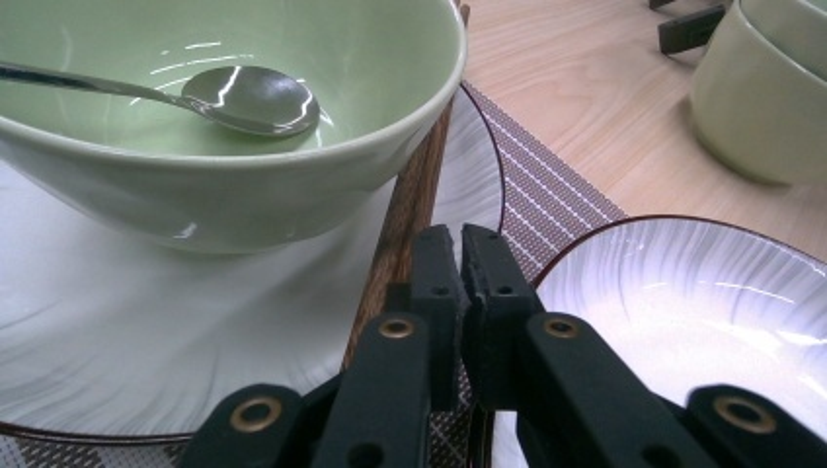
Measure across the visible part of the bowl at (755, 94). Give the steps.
True size ≈ 6.3 cm
Edges: (715, 157), (802, 68)
Size in pixels = √((802 − 715)² + (157 − 68)²) = 124 px
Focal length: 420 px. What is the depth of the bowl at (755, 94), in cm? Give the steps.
Depth = focal length × true size / size in pixels = 420 × 6.3 / 124 = 21.3 cm
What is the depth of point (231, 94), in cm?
14.7
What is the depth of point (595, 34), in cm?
31.2
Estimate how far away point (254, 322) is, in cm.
13.1
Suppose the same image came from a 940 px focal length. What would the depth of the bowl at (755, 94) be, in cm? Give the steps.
Depth = focal length × true size / size in pixels = 940 × 6.3 / 124 = 47.8 cm
